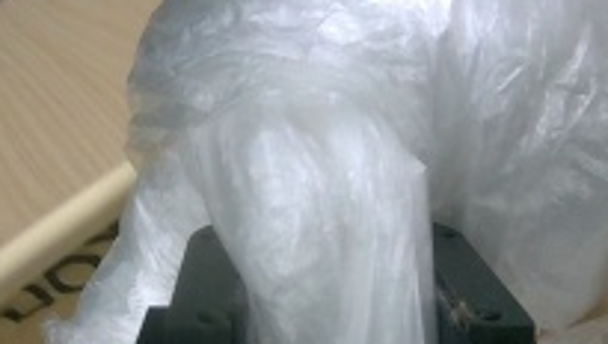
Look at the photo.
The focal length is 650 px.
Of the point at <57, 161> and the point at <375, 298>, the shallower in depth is the point at <375, 298>.
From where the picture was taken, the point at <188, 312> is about 0.074 m away.
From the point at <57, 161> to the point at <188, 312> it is 0.330 m.
